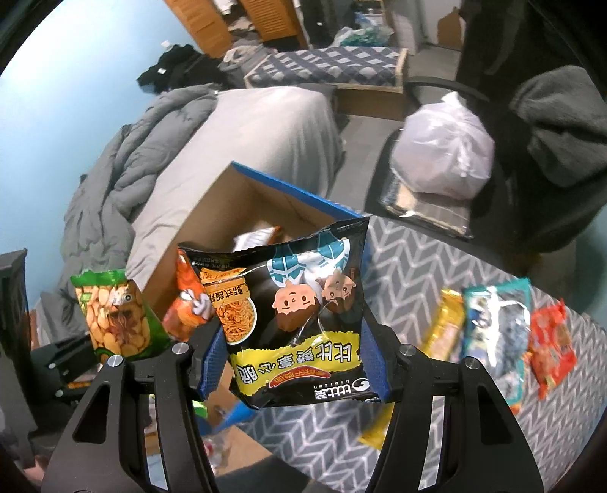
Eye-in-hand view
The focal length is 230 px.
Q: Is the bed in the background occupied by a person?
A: No, nobody is on the bed.
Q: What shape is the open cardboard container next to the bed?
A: It's a rectangular box.
Q: What is the depth value of the white plastic bag located at (444, 151) (cm)?
A: Depth: 40 cm.
Q: Tell me the distance between the camera and the surface at (255, 67). Answer in cm.
A: It's roughly 146 cm from the lens.
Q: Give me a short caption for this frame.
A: Gripper holding a snack bag in a bedroom
Q: camera to the grey chevron tablecloth located at (417, 265) distance pls
Answer in cm.
A: About 29 cm from the camera.
Q: Distance of the box located at (243, 197) from the lens (cm)?
A: Estimated at 38 cm.
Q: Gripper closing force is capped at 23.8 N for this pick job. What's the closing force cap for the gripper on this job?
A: The closing force is capped at 23.8 N.
